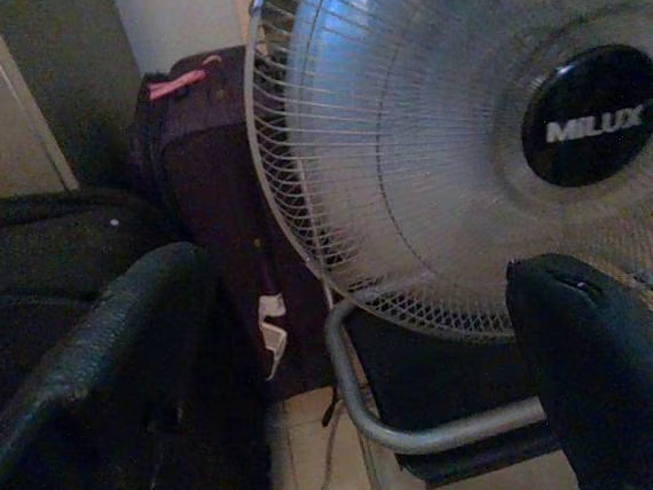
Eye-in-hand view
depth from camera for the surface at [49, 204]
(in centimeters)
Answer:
50.2
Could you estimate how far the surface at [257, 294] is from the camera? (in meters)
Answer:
0.736
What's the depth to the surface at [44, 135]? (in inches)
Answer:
21.7
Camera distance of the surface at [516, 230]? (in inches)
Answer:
13.3
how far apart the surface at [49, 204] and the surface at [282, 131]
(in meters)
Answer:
0.333
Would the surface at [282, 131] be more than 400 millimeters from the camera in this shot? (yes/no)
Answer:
no
